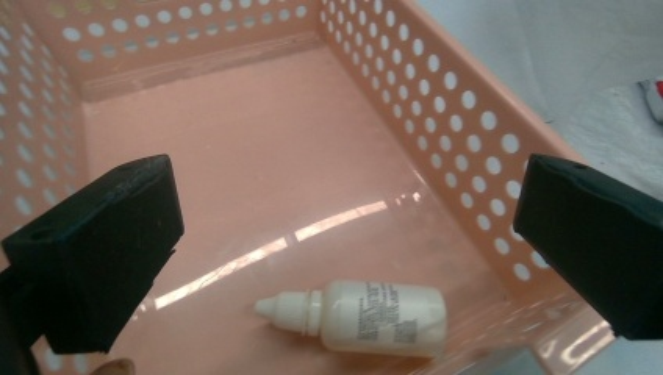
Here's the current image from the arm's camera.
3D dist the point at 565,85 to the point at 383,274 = 23.0 cm
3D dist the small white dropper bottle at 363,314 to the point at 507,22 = 31.8 cm
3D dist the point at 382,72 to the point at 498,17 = 18.4 cm
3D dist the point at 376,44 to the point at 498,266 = 15.4 cm
